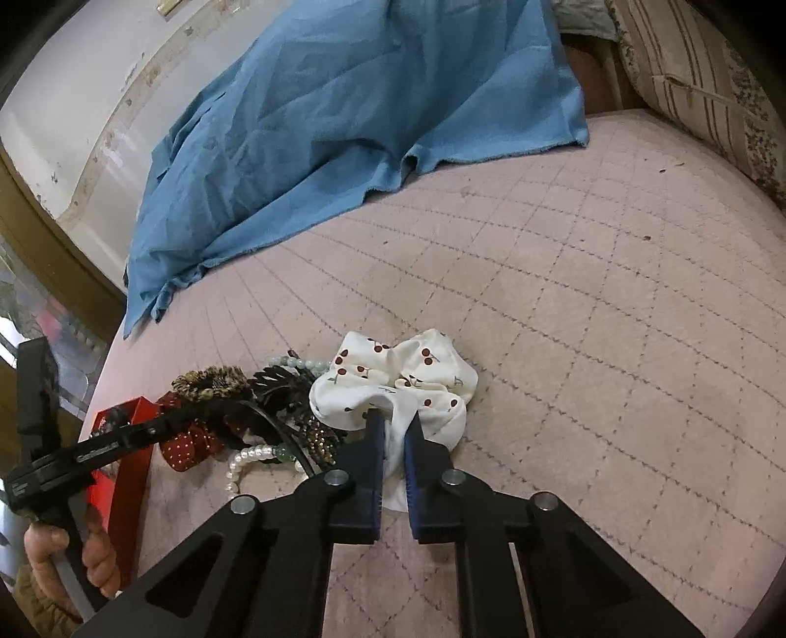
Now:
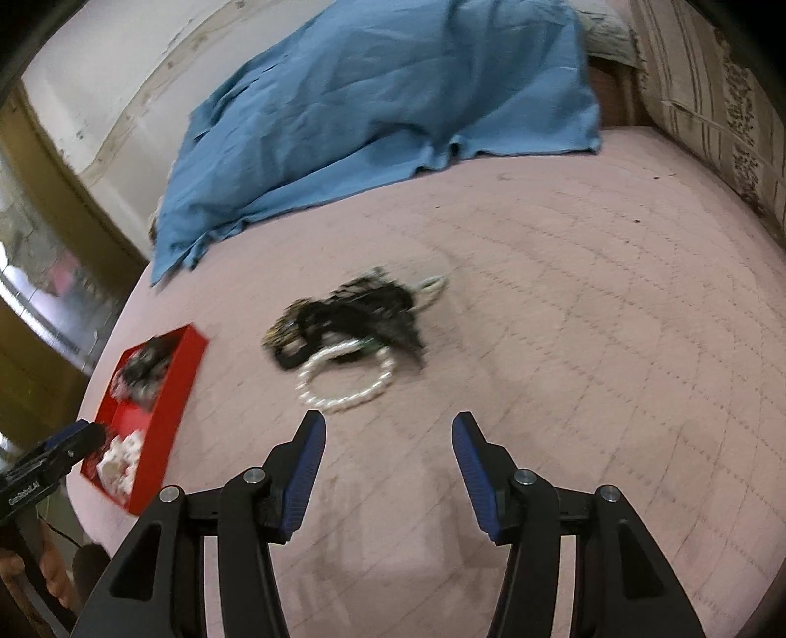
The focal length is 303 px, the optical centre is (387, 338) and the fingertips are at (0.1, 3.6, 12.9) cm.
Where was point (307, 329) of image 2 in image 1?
[226, 424]
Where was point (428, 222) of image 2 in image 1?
[371, 266]
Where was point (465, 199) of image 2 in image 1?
[418, 229]
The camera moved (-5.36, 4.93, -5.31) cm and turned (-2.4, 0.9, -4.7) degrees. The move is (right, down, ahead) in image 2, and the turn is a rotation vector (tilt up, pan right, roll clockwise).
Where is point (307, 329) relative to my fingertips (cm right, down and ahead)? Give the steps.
Match in image 1: (226, 424)
Lens distortion: too large to triangulate
Depth: about 23.2 cm
Right of the camera: about -6.3 cm
Down from the camera: about -0.7 cm
Offset = (right, down, depth) - fingertips = (-6.3, -0.7, 23.2) - (0.1, 3.6, 12.9) = (-6.4, -4.3, 10.3) cm
Between the fingers? no
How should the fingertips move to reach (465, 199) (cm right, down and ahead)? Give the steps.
Match in image 1: (418, 229)
Lens distortion: too large to triangulate
Depth: about 29.6 cm
Right of the camera: about 8.4 cm
Down from the camera: about -15.1 cm
Offset = (right, down, depth) - fingertips = (8.4, -15.1, 29.6) - (0.1, 3.6, 12.9) = (8.3, -18.7, 16.7) cm
Between the fingers? no
